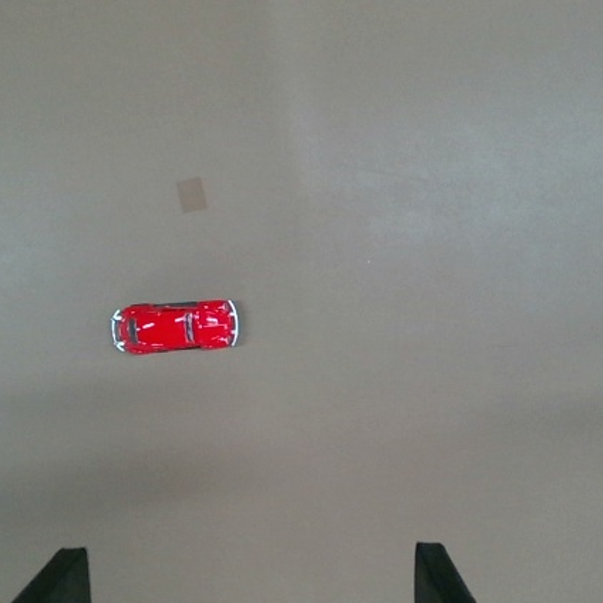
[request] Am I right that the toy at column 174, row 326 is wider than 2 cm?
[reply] Yes.
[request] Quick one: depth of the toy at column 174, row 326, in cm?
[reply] 50.1 cm.
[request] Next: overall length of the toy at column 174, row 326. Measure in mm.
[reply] 119 mm.
